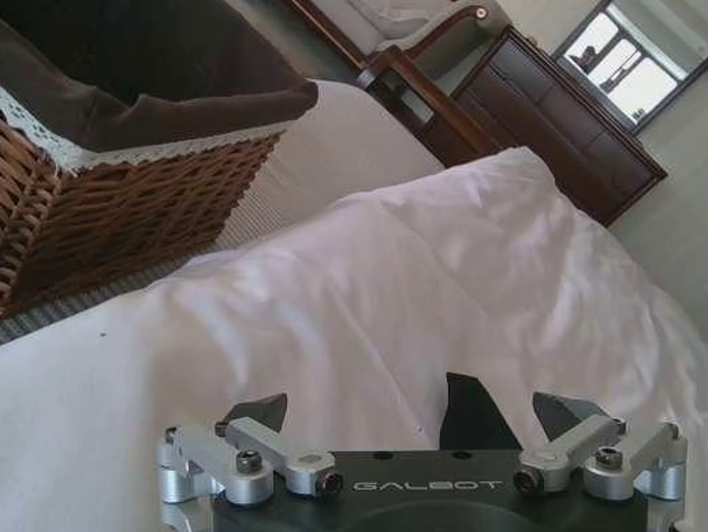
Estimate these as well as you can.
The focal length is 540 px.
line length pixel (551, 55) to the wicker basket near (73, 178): 3.34 m
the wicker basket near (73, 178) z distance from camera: 0.32 m
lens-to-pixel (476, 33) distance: 2.90 m
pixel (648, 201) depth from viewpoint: 3.18 m
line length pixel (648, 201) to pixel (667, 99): 0.59 m
